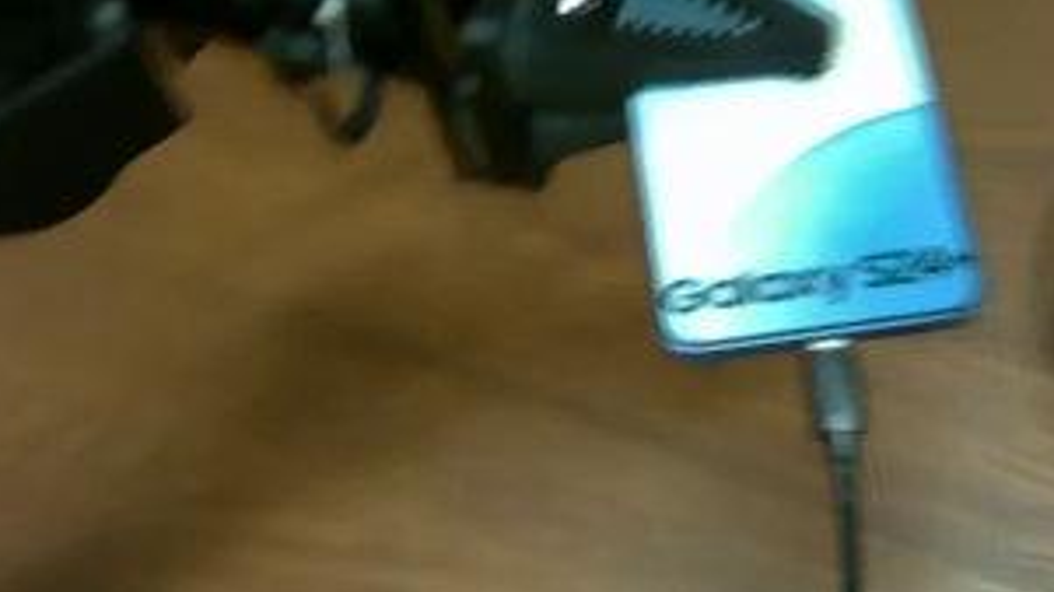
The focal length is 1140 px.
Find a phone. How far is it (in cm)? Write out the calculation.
Location: (796, 169)
Edge pixels: (631, 108), (929, 62)
Apparent size = sqrt((929 - 631)**2 + (108 - 62)**2) = 302 px
True size ~ 7.2 cm
Depth = focal length * true size / apparent size = 1140 * 7.2 / 302 = 27.2 cm
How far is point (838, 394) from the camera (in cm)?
25.9
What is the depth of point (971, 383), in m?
0.480
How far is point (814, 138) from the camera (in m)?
0.268
